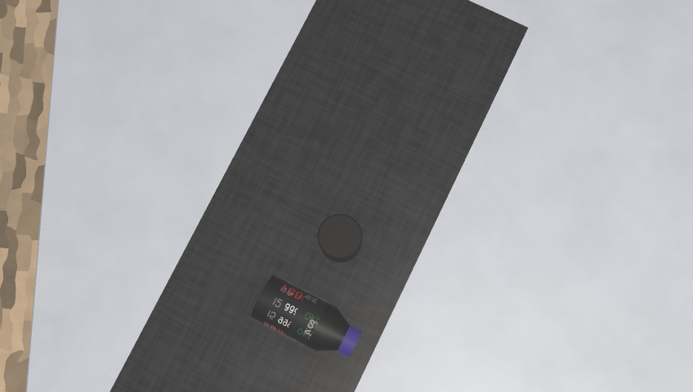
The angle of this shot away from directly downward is 9 degrees.
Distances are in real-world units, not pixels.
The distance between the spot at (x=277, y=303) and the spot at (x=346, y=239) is 9.1 centimetres.
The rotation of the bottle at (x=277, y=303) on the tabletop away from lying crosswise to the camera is 27 degrees.
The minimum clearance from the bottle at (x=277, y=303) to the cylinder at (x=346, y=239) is 3.9 centimetres.
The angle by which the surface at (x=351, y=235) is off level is 0 degrees.
